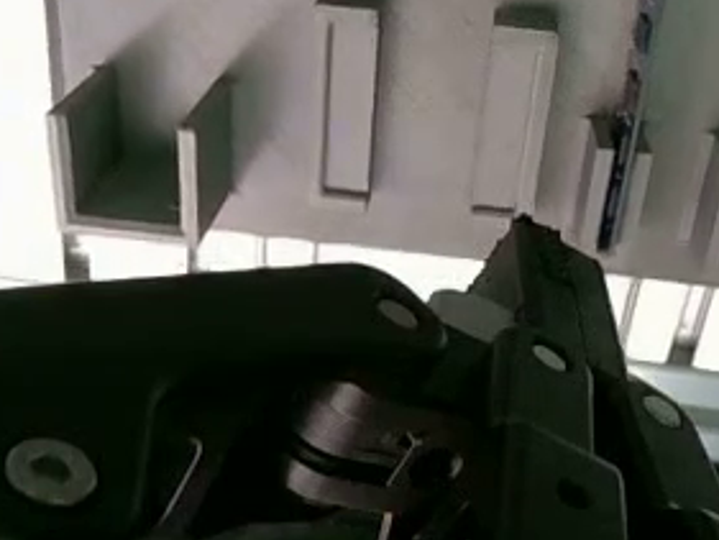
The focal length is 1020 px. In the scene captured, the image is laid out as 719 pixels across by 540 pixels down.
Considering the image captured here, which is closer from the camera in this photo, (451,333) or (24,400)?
(24,400)

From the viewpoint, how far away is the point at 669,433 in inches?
4.57

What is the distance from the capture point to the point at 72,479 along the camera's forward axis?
2.98 inches

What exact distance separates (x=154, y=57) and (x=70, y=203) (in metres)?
0.049

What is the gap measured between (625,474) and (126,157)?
0.226 meters

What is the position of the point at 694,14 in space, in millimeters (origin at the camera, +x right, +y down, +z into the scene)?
(89, -68, 267)

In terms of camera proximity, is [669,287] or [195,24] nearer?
[195,24]

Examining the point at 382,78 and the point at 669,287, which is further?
the point at 669,287

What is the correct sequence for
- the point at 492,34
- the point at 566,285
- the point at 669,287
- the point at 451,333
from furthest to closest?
the point at 669,287
the point at 492,34
the point at 566,285
the point at 451,333

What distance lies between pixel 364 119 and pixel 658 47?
82 mm

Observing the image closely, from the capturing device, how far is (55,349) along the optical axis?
0.088 m

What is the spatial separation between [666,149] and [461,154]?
5.8 cm

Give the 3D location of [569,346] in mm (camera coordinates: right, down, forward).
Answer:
(27, 10, 127)

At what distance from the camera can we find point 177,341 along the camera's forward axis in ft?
0.312

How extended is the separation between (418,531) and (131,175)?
0.214 meters

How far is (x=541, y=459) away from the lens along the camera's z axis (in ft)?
0.307

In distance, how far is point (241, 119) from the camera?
0.298 m

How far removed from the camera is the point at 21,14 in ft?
0.979

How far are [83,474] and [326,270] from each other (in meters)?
0.045

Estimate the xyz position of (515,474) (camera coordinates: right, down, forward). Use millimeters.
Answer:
(14, 19, 90)

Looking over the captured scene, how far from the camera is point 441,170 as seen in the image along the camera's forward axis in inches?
11.66

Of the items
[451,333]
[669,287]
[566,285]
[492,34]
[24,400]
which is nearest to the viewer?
[24,400]

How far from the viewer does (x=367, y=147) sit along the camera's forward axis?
28.8 cm
